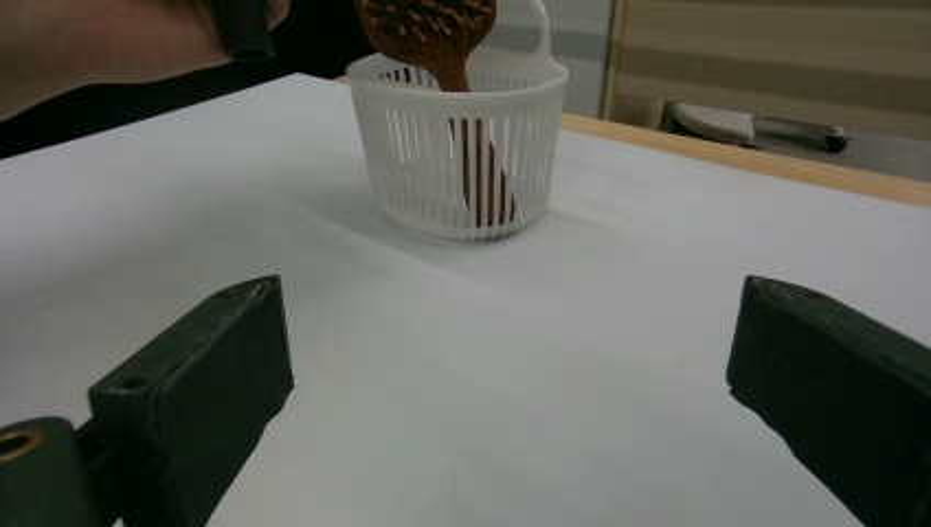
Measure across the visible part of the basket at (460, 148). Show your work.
Actual size ~ 12.7 cm
Edge pixels: (367, 168), (561, 102)
Apparent size = sqrt((561 - 367)**2 + (168 - 102)**2) = 205 px
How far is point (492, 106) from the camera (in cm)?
24.9
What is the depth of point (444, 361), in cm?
22.6
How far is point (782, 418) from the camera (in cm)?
8.0
